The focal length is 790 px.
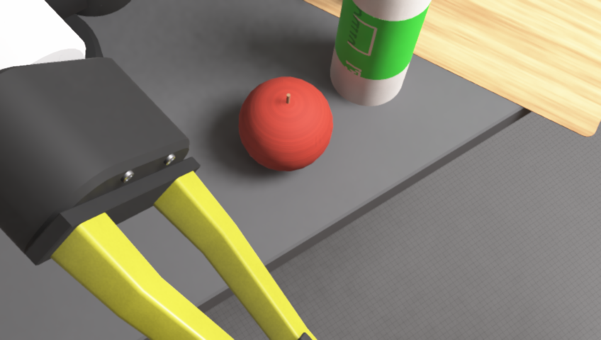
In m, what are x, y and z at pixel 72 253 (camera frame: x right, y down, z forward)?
(-0.073, 0.027, 0.251)

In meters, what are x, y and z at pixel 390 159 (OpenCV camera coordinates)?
(0.070, -0.009, 0.613)

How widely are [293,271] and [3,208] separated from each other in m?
0.998

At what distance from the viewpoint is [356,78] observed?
600 millimetres

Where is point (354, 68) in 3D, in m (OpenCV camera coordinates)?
(0.040, -0.076, 0.590)

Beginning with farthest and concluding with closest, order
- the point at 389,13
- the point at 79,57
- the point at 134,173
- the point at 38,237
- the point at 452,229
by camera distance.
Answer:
the point at 452,229 > the point at 389,13 > the point at 79,57 > the point at 134,173 > the point at 38,237

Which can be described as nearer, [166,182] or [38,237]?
[38,237]

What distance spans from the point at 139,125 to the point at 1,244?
31.8 cm

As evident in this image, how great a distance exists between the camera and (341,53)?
592 mm

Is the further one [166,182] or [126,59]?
[126,59]

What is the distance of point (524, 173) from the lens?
1.337m

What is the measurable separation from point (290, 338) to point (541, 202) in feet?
3.577

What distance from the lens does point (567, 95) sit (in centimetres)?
64.6

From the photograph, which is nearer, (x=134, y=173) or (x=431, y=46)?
(x=134, y=173)

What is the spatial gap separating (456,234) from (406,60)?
0.740 meters

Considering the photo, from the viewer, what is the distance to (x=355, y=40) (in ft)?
1.842

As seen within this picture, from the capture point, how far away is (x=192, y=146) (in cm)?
60.6

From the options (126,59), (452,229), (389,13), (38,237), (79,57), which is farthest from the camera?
(452,229)

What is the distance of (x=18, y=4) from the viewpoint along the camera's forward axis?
0.921 feet

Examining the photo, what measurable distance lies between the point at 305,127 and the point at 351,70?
0.232 feet

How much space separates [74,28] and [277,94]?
0.564 feet

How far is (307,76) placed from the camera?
639 millimetres

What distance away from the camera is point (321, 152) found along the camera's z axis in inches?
22.64
